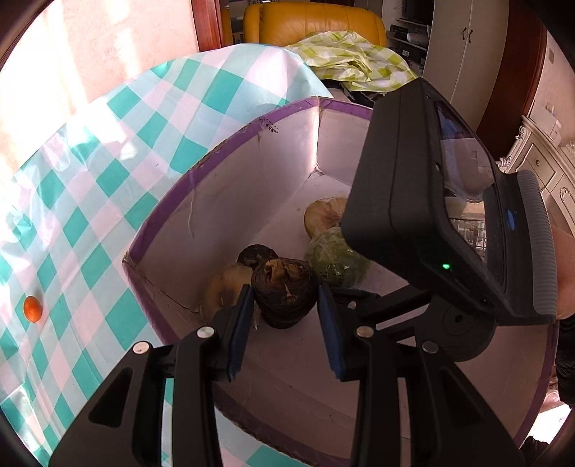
- the dark brown taro root at column 286, row 284 grip opening: 3.5 cm
- 3D dist the purple-rimmed cardboard box at column 250, row 192 to the dark brown taro root at column 286, row 284: 12.1 cm
- nearer of the dark brown taro root at column 286, row 284 and the purple-rimmed cardboard box at column 250, row 192: the dark brown taro root
